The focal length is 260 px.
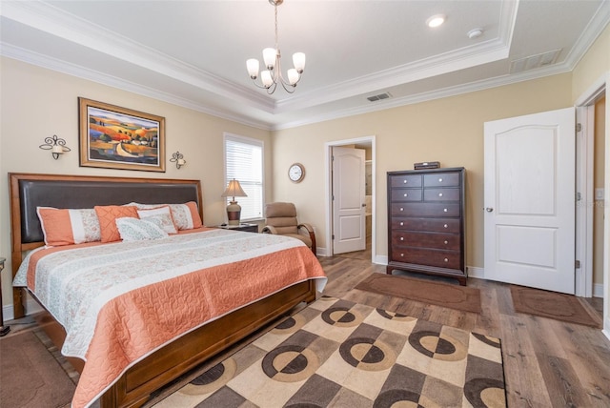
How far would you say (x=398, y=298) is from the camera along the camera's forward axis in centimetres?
287

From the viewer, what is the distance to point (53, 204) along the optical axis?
268 cm

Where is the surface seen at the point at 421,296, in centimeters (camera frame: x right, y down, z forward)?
(130, 104, 291)

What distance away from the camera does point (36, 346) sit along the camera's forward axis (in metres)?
2.06

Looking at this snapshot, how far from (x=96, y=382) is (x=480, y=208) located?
412 cm

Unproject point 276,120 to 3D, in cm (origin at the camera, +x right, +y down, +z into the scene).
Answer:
(-54, -160, 500)

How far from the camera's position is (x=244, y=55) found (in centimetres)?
308

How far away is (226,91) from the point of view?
378 cm

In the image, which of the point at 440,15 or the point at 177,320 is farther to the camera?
the point at 440,15

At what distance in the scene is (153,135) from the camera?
360 centimetres

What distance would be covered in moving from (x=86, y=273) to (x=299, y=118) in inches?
161

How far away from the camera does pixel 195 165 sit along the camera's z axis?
13.5 ft

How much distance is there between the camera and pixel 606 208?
211 cm

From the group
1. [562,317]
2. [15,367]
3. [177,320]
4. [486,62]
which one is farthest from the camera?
[486,62]

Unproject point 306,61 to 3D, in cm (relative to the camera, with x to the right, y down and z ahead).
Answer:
(2, -177, 323)

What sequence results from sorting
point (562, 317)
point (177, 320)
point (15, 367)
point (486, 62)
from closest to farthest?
point (177, 320)
point (15, 367)
point (562, 317)
point (486, 62)

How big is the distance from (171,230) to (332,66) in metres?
2.85

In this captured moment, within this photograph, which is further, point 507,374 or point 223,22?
point 223,22

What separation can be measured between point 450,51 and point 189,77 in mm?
3185

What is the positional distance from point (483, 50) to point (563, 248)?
2.36 meters

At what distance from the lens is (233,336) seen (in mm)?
1920

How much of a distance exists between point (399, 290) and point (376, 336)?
115 centimetres

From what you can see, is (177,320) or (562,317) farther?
(562,317)
